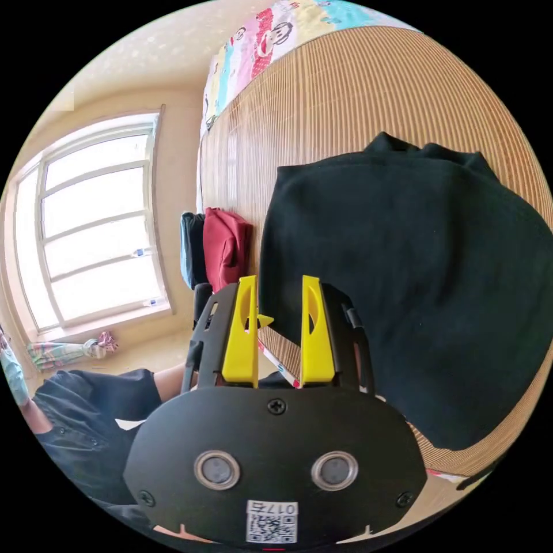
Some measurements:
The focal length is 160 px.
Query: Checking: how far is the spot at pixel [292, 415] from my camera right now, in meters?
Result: approx. 0.042 m
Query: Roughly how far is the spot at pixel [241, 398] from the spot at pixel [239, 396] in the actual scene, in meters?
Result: approx. 0.001 m
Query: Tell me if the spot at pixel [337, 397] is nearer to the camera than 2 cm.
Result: nope
